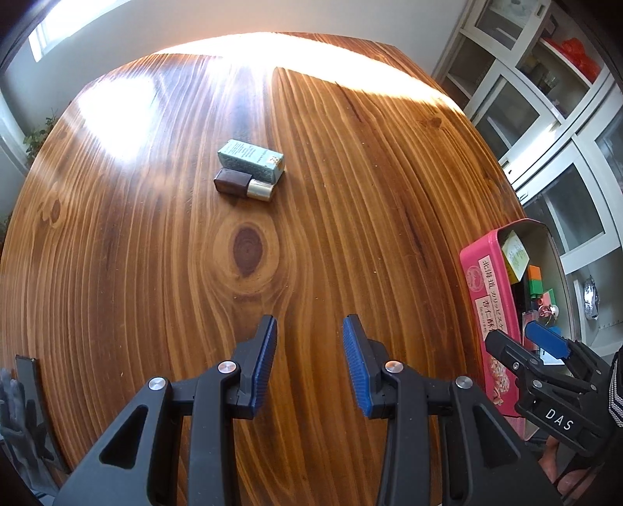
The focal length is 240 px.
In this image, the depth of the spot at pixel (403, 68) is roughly 40.4 cm.
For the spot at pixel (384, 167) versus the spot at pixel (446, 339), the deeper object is the spot at pixel (384, 167).
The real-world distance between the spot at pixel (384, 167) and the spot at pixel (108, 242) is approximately 32.6 cm.
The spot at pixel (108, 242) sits 19.0 cm from the camera.
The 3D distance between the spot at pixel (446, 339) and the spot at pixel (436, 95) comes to 49.3 cm.
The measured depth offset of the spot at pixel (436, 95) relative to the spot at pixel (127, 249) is 18.1 cm.
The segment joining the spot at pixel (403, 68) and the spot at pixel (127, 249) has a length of 65.2 cm.
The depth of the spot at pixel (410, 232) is 23.3 cm.
